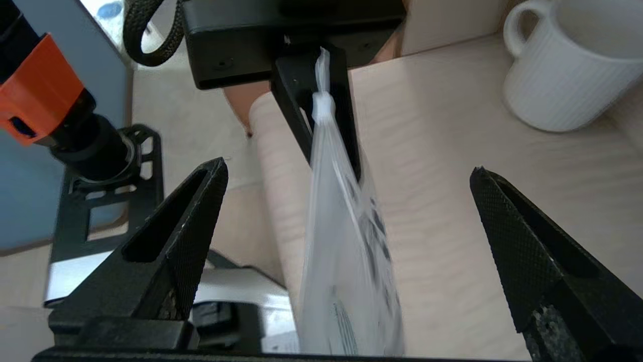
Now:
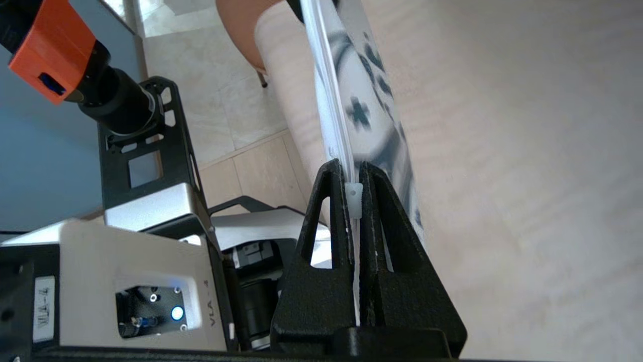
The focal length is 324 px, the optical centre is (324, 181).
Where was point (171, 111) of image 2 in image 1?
[149, 162]
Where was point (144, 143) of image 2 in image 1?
[113, 192]
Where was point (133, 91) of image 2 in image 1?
[112, 140]
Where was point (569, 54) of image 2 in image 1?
[547, 191]
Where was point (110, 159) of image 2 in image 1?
[71, 204]
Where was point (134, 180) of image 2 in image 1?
[93, 229]
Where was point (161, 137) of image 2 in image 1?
[132, 188]
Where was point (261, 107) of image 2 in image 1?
[243, 156]
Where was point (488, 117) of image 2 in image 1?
[470, 242]
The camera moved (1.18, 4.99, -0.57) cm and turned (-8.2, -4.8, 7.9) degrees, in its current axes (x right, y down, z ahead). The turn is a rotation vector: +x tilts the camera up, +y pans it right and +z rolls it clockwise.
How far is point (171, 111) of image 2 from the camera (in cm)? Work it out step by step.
Same point in image 1: (149, 162)
Lens distortion: small
Without the rotation = (149, 162) rotated by (8.2, 4.8, -7.9) degrees = (177, 139)
Disparity in y = 139 - 111 = 28 px
Pixels from centre = 139 - 181 = -42 px
Depth = (focal length * move down - pixels from centre * move ahead) / disparity = (324 * 4.99 - (-42) * (-0.57)) / 28 = (1616.76 - 23.94) / 28 = 1592.82 / 28 = 56.9 cm
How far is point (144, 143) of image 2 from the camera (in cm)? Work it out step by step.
Same point in image 1: (113, 192)
Lens distortion: small
Without the rotation = (113, 192) rotated by (8.2, 4.8, -7.9) degrees = (150, 172)
Disparity in y = 172 - 143 = 29 px
Pixels from centre = 172 - 181 = -9 px
Depth = (focal length * move down - pixels from centre * move ahead) / disparity = (324 * 4.99 - (-9) * (-0.57)) / 29 = (1616.76 - 5.13) / 29 = 1611.63 / 29 = 55.6 cm
